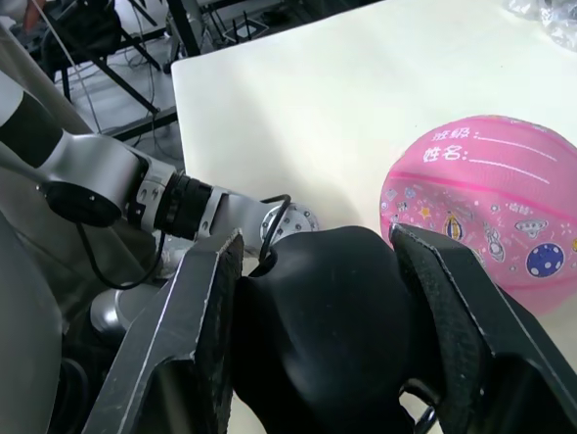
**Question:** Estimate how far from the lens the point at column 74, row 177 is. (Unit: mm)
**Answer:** Somewhere near 316 mm.

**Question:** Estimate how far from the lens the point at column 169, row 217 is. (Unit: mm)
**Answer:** Somewhere near 350 mm.

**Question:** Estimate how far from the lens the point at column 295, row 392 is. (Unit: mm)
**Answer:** Somewhere near 70 mm.

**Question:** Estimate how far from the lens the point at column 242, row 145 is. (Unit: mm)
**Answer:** Somewhere near 598 mm.

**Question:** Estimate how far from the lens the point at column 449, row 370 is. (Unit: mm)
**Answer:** Somewhere near 71 mm.

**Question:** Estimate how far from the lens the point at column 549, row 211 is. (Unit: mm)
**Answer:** Somewhere near 267 mm.

